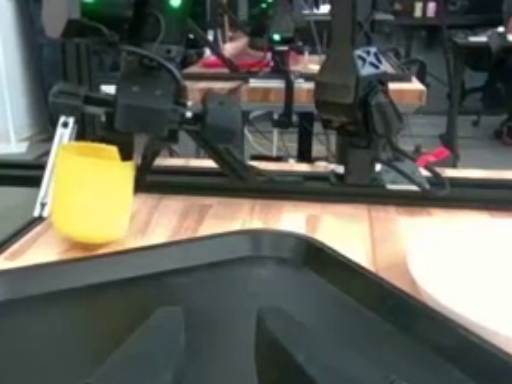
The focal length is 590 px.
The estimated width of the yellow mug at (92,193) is 3 in.
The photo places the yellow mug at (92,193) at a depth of 23 in.
